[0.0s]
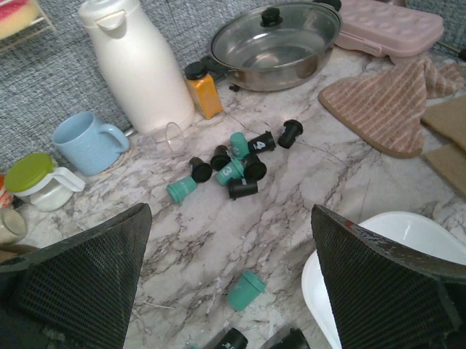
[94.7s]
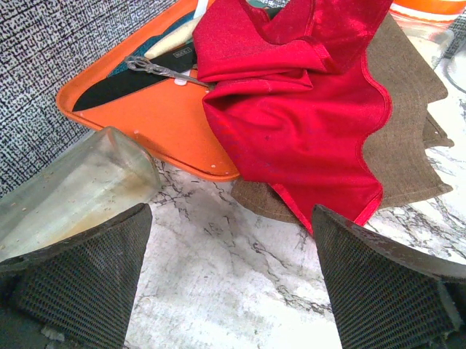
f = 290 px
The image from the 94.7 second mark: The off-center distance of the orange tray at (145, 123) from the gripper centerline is 8.2 centimeters to the left.
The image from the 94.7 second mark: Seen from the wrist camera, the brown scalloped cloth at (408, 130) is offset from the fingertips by 17.9 centimeters to the right.
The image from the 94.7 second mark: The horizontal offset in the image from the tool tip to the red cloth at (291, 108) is 5.5 centimeters to the right.
